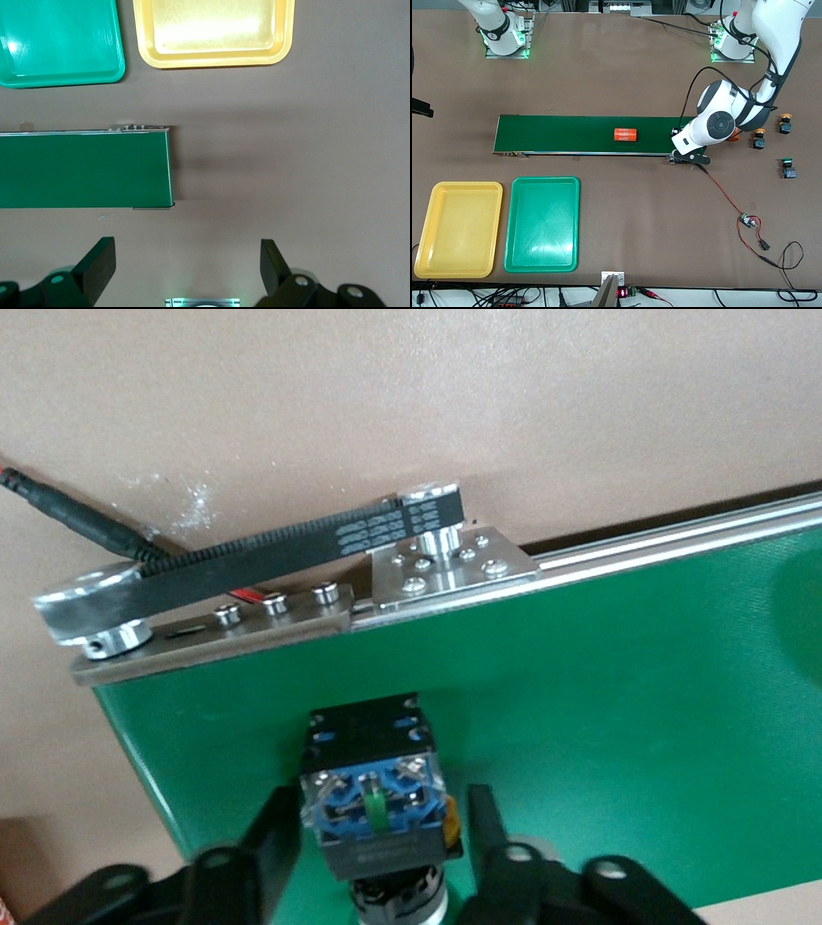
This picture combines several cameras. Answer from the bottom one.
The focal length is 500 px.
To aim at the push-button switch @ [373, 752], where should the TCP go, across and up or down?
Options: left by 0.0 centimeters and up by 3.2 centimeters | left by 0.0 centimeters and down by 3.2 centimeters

left by 0.0 centimeters and up by 3.2 centimeters

